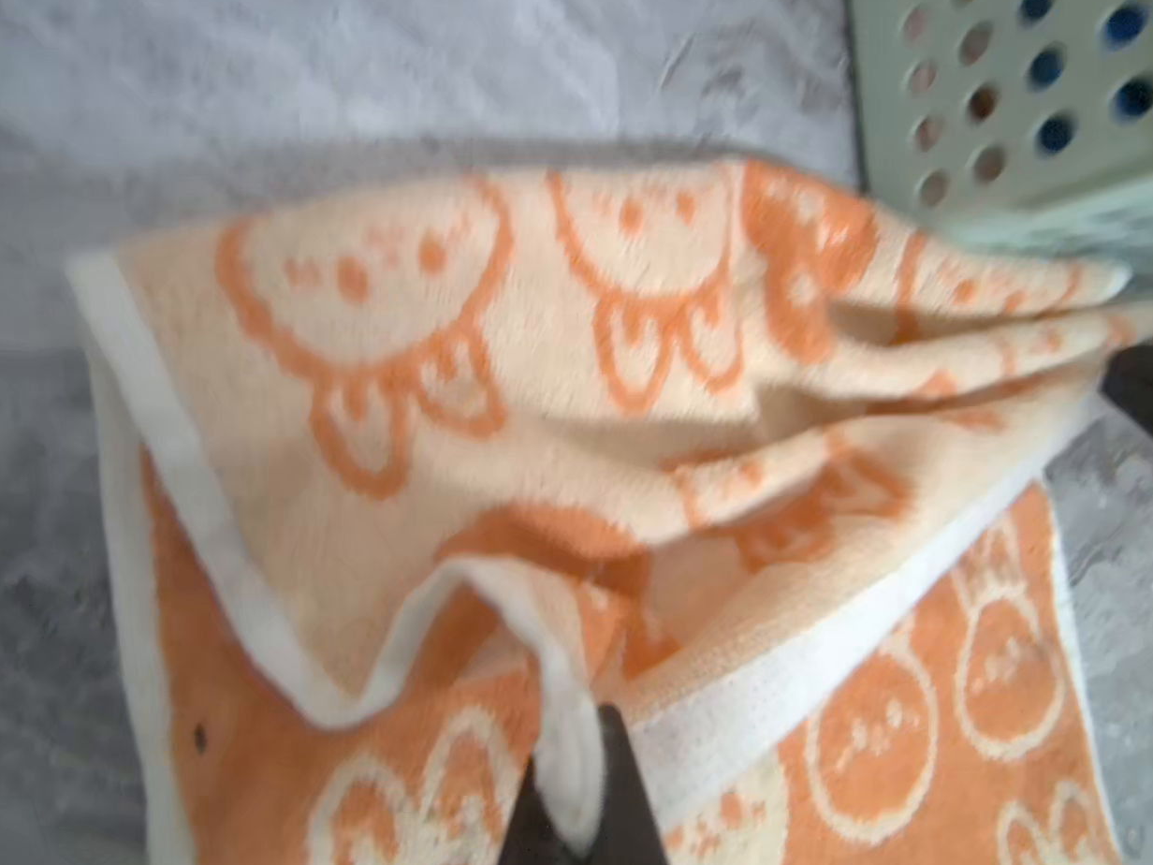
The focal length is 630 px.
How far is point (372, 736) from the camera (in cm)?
10.8
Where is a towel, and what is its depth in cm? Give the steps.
Location: (538, 445)
Edges: (114, 595), (1038, 469)
Apparent size = √((1038 − 114)² + (595 − 469)²) = 933 px
Physical size ≈ 20.0 cm
Depth = focal length × physical size ÷ apparent size = 630 × 20.0 ÷ 933 = 13.5 cm
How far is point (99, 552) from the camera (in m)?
0.10
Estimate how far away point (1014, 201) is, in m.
0.15
